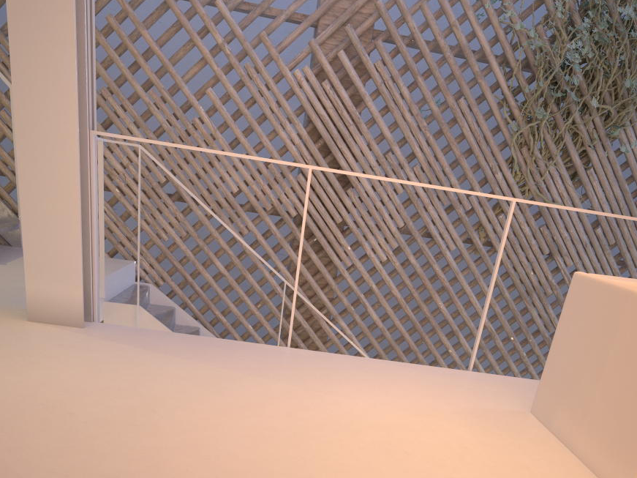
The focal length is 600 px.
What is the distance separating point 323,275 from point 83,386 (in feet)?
6.68

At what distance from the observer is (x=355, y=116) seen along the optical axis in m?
3.15

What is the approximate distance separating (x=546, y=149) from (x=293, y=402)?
2.46 m

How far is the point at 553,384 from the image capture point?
4.66 ft

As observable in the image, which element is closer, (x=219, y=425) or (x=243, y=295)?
(x=219, y=425)

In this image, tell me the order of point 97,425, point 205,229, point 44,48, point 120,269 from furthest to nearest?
1. point 205,229
2. point 120,269
3. point 44,48
4. point 97,425

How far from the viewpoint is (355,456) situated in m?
1.06

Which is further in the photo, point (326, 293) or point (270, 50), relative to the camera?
point (326, 293)

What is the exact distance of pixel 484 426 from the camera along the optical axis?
1339mm

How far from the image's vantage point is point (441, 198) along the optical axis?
3254 mm

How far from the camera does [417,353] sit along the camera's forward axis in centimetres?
331

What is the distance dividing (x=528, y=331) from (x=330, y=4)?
1.81 metres

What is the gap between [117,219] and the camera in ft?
9.92

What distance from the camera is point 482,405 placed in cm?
150

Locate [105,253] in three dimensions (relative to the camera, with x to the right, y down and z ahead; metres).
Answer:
(-1.00, 0.07, 3.03)

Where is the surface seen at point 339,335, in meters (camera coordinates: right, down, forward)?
(0.12, 0.49, 3.30)

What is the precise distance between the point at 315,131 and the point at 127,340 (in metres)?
1.80

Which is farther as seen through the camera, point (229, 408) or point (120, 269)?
point (120, 269)

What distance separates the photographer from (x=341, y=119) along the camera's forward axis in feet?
10.5

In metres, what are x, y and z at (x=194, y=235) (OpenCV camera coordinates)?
(-0.59, -0.01, 3.08)

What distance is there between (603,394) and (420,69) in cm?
371

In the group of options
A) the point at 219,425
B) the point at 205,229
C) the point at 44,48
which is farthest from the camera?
the point at 205,229

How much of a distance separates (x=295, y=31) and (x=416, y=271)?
3.82 feet
